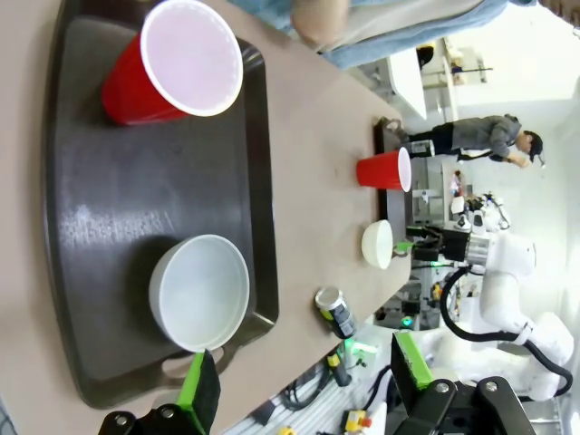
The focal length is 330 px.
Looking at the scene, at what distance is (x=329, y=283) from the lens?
62.2 centimetres

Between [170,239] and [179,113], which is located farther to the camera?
[170,239]

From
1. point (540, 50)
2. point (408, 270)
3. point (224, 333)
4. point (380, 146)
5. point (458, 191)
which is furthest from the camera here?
point (540, 50)

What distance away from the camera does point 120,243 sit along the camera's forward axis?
278 millimetres

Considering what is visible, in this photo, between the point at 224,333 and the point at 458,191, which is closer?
the point at 224,333

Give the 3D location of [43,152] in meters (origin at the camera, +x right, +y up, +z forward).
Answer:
(-0.185, 0.052, 0.194)

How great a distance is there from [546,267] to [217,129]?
4807mm

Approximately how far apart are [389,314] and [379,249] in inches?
102.57

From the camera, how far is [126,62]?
0.193 meters

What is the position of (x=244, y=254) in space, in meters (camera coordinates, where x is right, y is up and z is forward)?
(-0.059, -0.041, 0.422)

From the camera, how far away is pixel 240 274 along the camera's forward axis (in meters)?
0.345

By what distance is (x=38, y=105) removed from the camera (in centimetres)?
20.5

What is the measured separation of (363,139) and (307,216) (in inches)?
13.12

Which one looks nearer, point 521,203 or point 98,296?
point 98,296

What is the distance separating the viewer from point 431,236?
744 mm

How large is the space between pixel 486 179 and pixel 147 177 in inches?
182.98

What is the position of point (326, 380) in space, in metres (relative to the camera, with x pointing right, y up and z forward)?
(0.111, -0.474, 0.909)

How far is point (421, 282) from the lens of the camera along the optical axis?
2474 mm

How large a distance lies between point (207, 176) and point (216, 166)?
0.019m

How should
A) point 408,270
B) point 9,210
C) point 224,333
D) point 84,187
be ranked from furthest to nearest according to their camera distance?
point 408,270, point 224,333, point 84,187, point 9,210

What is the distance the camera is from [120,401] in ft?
0.794

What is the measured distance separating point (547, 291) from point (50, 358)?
200.05 inches

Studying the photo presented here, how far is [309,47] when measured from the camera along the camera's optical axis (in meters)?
0.582
